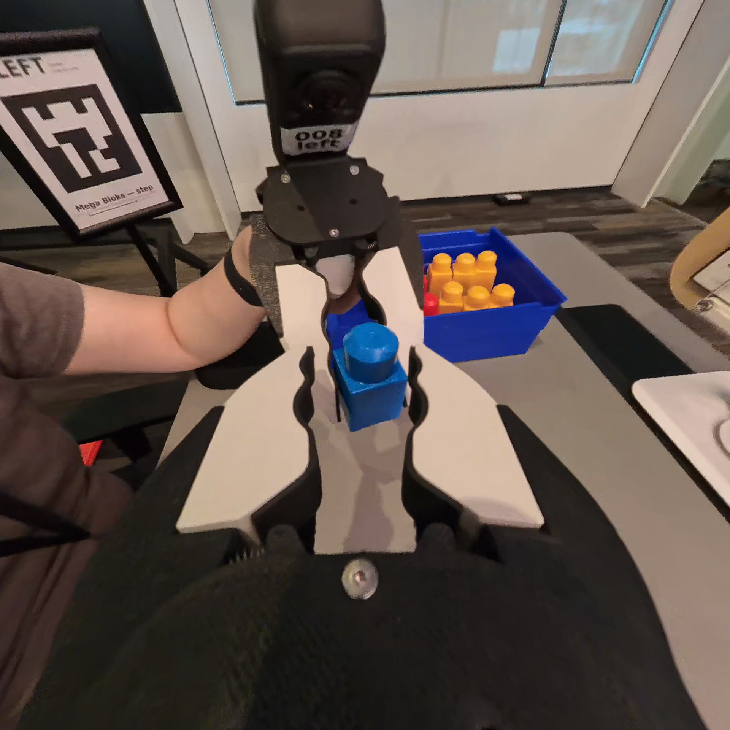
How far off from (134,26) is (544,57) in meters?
2.653

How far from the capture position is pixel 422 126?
2.350m

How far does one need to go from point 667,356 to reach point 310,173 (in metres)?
0.537

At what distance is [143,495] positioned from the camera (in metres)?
0.067

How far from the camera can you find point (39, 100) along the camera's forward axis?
0.543 m

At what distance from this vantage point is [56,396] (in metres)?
1.364

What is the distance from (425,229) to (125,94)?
2.089 metres

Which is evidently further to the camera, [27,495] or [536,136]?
[536,136]

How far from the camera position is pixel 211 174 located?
83.04 inches

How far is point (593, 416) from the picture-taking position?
0.373m

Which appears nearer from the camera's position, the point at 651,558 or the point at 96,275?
the point at 651,558

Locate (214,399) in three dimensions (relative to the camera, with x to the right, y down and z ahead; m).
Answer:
(-0.206, 0.047, 0.419)

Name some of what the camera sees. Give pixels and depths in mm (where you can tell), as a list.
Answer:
- red block (430,304)
- blue bin (509,327): 392 mm
- framed sign (75,130): 590 mm

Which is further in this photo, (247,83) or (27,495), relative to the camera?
(247,83)

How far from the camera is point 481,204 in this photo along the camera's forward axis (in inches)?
107.75

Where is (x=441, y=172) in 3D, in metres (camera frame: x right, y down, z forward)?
(0.650, -1.628, 2.584)

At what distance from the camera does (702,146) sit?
7.814 feet

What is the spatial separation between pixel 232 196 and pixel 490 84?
2135 millimetres
